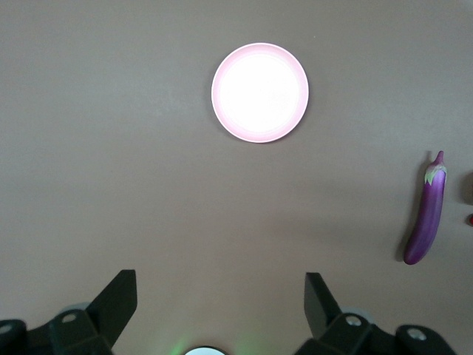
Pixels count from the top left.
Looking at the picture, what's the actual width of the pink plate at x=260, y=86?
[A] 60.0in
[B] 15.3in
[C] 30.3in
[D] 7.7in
D
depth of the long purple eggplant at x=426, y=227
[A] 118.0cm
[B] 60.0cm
B
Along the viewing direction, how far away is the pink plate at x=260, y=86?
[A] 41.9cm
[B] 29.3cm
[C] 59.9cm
C
